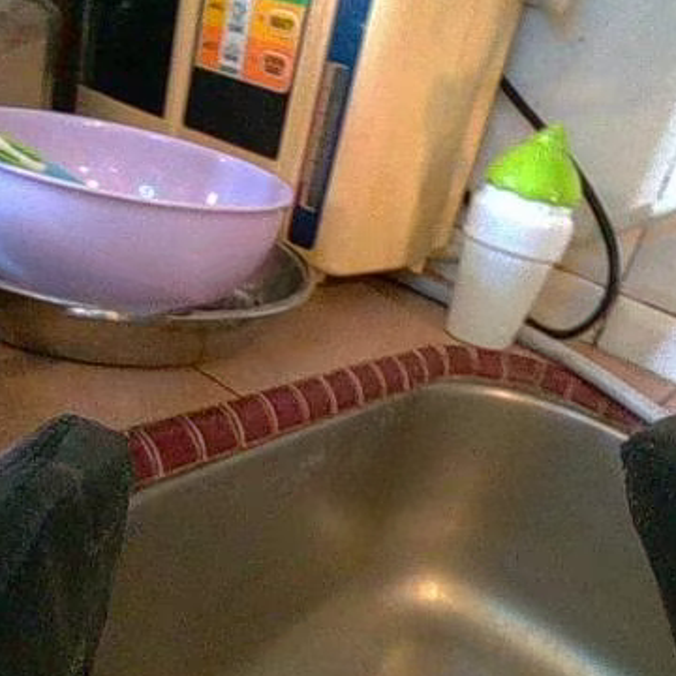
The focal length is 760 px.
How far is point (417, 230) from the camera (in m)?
0.42
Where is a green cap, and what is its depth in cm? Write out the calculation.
Position in the image: (537, 171)
Edge pixels: (497, 185), (571, 163)
Size in the image = √((571 - 497)² + (185 - 163)²) = 77 px
Actual size ≈ 3.7 cm
Distance = focal length × actual size / size in the image = 760 × 3.7 / 77 = 36.5 cm
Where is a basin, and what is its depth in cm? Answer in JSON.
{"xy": [387, 635], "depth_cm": 39.2}
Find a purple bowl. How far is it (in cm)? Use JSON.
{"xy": [169, 222], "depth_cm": 25.7}
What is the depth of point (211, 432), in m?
0.26
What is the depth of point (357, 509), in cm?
36.3
